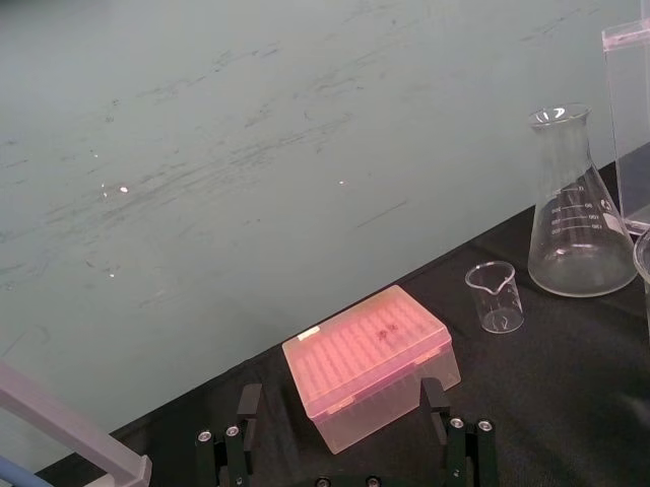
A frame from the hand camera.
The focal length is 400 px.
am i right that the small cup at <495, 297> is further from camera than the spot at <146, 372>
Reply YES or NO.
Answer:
NO
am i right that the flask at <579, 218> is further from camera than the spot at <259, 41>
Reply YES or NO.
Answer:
NO
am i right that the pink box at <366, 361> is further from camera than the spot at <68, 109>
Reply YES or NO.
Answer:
NO
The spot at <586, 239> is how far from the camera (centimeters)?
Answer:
About 30.8 centimeters.
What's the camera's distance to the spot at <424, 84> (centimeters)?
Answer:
Approximately 64.6 centimeters.
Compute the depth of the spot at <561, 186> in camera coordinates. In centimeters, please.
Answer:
Around 30.8 centimeters.
